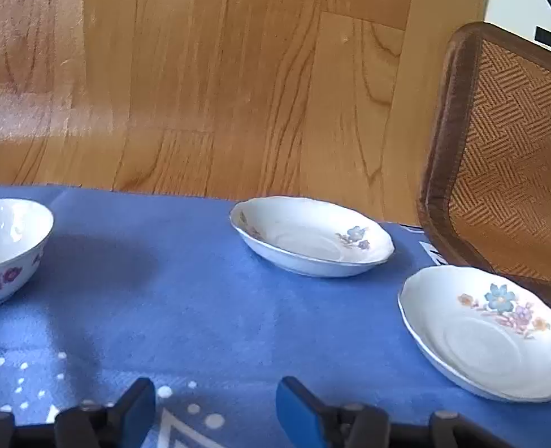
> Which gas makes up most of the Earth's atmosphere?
Nitrogen
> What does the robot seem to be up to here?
It seems to be getting ready to handle the dishes, though the exact task isn't clear.
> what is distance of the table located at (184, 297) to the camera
22.4 centimetres
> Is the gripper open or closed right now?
Open
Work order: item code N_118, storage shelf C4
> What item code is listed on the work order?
N_118
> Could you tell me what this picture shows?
Two white floral dishes and part of a white bowl-like piece sit on a blue cloth, with a wood-grain surface and a woven brown item behind them and dark gripper fingers at the bottom edge.
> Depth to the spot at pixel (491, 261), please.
33.1 centimetres
